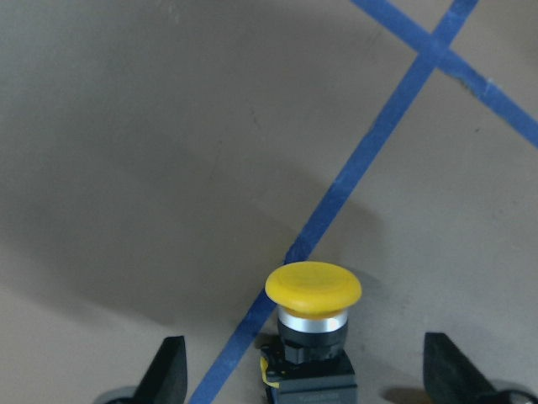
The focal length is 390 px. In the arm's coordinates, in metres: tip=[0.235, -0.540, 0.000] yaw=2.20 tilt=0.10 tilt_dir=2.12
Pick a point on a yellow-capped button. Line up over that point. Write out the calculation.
Yellow-capped button: pixel (311, 288)
Going straight down, the gripper lands at: (301, 343)
Offset right in the image ≈ 0.004 m
Offset up in the image ≈ 0.026 m
Image right, in the arm's axes = (cos(yaw), sin(yaw)) = (cos(2.20), sin(2.20)) = (-0.589, 0.808)
Image up, in the arm's axes = (-sin(yaw), cos(yaw)) = (-0.808, -0.589)
Move = offset right × image right + offset up × image up = 0.004 × (-0.589, 0.808) + 0.026 × (-0.808, -0.589) = (-0.023, -0.012) m
Target = tip + move = (0.235, -0.540) + (-0.023, -0.012) = (0.212, -0.552) m
Distance to move = √((-0.023)² + (-0.012)²) = 0.026 m
Lined up to begin with (within 0.02 m)? 0.026 ≥ 0.02, so no
